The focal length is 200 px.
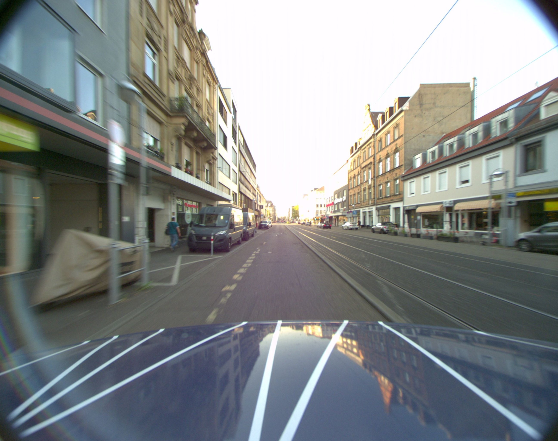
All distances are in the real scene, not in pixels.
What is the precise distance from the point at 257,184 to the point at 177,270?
54.4 metres

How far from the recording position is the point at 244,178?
35.9m

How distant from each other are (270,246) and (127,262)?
31.5 ft

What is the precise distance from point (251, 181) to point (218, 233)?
3594cm

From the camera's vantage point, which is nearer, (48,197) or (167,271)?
(167,271)

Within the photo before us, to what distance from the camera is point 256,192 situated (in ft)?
181

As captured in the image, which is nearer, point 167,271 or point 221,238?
point 167,271

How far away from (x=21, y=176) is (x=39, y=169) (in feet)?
1.28

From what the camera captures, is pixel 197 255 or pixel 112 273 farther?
pixel 197 255

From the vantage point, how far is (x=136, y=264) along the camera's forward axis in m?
4.55

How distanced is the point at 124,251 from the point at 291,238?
14.9 meters

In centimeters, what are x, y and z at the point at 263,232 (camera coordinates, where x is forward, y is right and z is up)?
(2815, -238, -147)

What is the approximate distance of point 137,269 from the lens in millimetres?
4638

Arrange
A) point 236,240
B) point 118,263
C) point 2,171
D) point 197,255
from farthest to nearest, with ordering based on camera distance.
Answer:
1. point 236,240
2. point 197,255
3. point 2,171
4. point 118,263

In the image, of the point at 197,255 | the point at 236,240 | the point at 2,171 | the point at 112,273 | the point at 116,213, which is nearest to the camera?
the point at 112,273

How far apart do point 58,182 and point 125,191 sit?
1.91 meters

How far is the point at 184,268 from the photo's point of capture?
710cm

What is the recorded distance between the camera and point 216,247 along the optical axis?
9241 millimetres

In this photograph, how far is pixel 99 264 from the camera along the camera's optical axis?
3659 millimetres

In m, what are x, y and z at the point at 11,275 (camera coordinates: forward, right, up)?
(5.02, -6.88, -1.36)

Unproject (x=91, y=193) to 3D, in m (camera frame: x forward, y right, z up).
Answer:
(8.15, -7.85, 1.23)

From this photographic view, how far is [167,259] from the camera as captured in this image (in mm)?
8604

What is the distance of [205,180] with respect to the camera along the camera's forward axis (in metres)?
18.1
